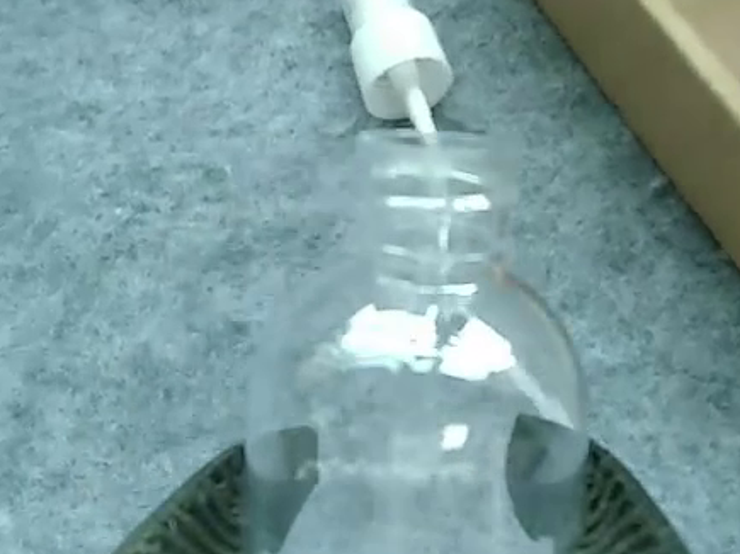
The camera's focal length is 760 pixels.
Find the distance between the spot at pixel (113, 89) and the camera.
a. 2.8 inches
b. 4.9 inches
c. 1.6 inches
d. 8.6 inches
d.
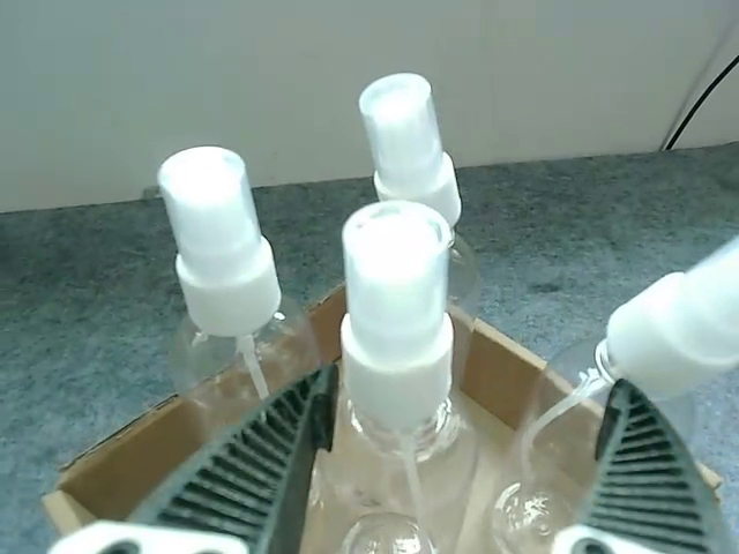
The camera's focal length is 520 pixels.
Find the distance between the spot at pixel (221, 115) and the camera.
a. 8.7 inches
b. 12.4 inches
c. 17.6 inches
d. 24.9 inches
b.
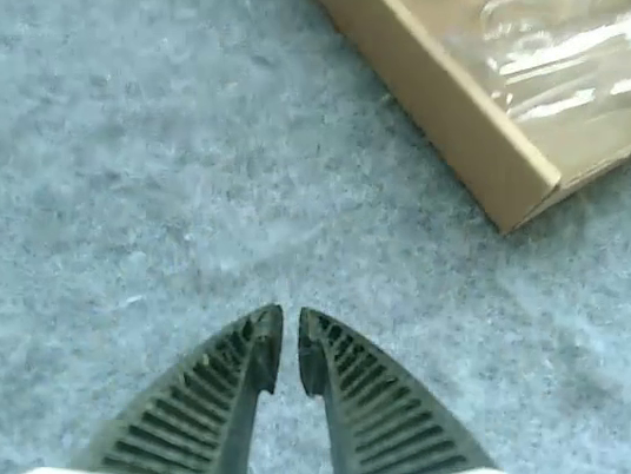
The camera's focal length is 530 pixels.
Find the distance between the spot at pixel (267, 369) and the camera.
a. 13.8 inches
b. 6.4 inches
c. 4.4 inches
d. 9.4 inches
c.
